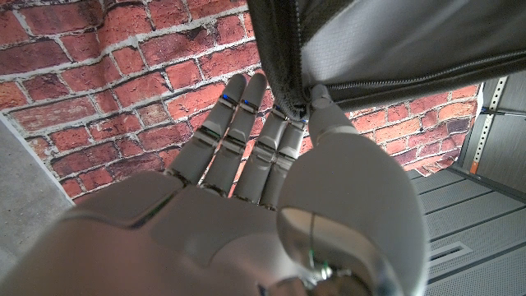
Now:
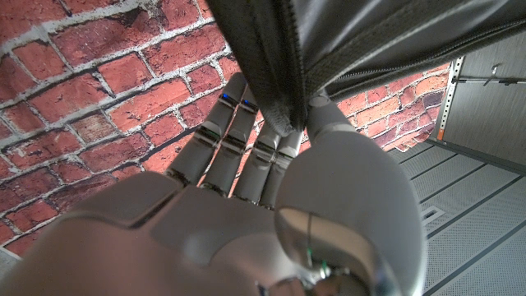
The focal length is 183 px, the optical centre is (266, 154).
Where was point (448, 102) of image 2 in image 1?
[483, 134]
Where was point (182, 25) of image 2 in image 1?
[231, 41]
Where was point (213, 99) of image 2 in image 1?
hidden
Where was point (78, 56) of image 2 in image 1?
[154, 59]
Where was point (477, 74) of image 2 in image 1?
[517, 107]
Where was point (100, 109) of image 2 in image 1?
[161, 100]
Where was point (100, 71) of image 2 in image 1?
[166, 71]
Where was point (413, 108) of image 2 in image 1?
[435, 131]
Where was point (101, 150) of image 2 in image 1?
[154, 133]
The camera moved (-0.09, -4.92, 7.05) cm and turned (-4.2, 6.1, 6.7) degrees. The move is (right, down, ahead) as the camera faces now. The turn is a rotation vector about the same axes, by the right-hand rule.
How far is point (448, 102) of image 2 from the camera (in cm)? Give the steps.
In image 1: (483, 134)
Lens distortion: small
Corrected for the turn = (483, 134) rotated by (4.2, -6.1, -6.7) degrees = (440, 101)
Parallax in x = 440 - 448 = -8 px, too small to triangulate
Depth by eye ≈ 168.8 cm
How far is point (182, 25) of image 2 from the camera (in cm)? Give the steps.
In image 1: (231, 41)
Lens distortion: small, but non-square pixels can throw off triangulation
Depth by eye ≈ 42.1 cm
